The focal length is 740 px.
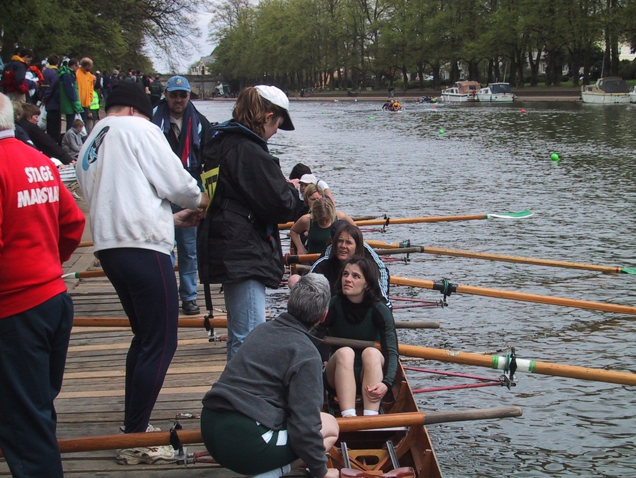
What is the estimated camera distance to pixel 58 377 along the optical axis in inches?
130

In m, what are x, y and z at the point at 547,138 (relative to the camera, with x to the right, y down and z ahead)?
(9.60, -4.22, 30.85)

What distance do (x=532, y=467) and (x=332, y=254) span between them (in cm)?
230

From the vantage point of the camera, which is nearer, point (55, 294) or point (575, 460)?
point (55, 294)

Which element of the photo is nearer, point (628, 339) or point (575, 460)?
point (575, 460)

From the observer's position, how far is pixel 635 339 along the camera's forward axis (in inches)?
336

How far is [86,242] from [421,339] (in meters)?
4.18

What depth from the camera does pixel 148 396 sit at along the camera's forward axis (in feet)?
12.5

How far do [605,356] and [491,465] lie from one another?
2860mm

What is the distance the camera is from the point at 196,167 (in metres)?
6.34

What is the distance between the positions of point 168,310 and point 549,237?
11007 millimetres

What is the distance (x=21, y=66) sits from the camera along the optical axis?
12.6 m

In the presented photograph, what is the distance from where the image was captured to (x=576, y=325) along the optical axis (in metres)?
9.08

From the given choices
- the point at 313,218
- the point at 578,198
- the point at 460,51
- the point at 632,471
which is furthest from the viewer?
the point at 460,51

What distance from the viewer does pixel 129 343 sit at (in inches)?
242

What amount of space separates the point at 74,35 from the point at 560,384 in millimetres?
29476

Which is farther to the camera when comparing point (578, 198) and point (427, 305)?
point (578, 198)

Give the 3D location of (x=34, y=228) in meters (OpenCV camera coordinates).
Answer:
(-1.18, -0.04, 3.07)

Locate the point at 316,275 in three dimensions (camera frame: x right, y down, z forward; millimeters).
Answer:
(-6, 183, 3719)

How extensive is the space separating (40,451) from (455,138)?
32.0 meters

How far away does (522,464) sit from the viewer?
19.2 ft

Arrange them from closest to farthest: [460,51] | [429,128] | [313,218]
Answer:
[313,218], [429,128], [460,51]

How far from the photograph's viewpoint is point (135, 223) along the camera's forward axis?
11.7 ft
